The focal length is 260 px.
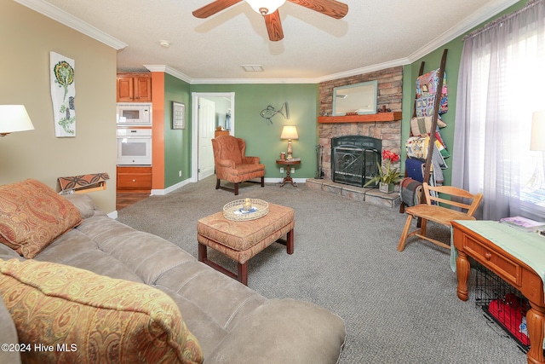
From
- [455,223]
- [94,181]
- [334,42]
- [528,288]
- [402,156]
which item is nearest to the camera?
[528,288]

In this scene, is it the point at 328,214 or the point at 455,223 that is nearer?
the point at 455,223

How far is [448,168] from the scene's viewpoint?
11.4ft

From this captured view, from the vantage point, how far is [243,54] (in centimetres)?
430

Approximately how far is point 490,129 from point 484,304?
1.68m

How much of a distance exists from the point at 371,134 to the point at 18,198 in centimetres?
499

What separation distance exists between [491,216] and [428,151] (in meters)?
1.15

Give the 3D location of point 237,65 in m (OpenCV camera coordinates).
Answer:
(-0.66, -2.18, 4.90)

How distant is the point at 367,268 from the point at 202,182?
188 inches

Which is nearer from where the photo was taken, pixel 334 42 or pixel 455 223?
pixel 455 223

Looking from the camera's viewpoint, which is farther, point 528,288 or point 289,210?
point 289,210

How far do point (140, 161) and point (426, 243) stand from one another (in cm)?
488

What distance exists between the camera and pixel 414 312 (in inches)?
66.7

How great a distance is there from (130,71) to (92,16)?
2.55 m

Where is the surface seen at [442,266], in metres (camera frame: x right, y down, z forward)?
(1.49, 0.74, 2.29)

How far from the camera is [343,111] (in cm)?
548

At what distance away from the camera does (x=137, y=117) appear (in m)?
5.01

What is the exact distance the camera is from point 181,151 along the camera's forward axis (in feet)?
19.1

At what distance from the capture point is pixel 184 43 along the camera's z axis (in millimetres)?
3730

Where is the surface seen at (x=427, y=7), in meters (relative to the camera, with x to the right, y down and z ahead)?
(1.59, -1.80, 2.70)

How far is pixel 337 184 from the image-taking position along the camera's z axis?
529 centimetres

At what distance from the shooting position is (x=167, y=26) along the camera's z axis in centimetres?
317

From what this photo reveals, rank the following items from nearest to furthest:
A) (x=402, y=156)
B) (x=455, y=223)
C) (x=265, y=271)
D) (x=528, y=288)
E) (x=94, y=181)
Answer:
(x=528, y=288) < (x=455, y=223) < (x=265, y=271) < (x=94, y=181) < (x=402, y=156)
